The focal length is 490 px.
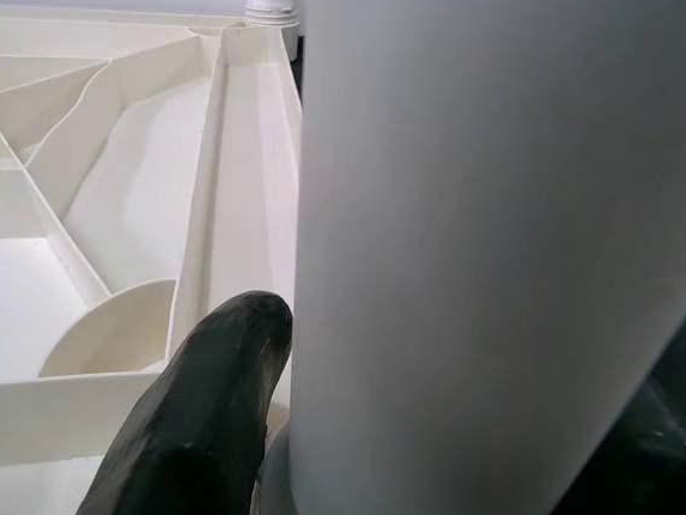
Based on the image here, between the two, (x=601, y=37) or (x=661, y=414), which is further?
(x=661, y=414)

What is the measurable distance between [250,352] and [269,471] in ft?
0.067

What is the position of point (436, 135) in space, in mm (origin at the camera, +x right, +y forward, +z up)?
(8, 43, 11)

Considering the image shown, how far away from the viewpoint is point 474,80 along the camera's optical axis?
40 millimetres

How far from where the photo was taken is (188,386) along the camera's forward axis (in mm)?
62

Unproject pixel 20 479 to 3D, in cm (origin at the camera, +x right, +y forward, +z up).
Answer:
(-7.0, 10.3, -4.8)

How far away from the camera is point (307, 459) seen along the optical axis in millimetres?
65

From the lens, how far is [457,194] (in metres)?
0.045

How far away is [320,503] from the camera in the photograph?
6.4 cm

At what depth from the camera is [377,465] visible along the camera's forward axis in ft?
0.184

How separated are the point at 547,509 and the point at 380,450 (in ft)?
0.079

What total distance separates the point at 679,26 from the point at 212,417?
60mm

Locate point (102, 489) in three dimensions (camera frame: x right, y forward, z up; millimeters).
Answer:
(-28, 55, -27)

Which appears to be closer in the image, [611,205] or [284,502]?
[611,205]

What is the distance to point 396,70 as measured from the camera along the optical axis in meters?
0.042

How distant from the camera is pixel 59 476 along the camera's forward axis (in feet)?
0.344

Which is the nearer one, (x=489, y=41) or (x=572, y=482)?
(x=489, y=41)

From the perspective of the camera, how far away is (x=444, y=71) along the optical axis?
41 mm

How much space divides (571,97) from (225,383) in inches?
2.02
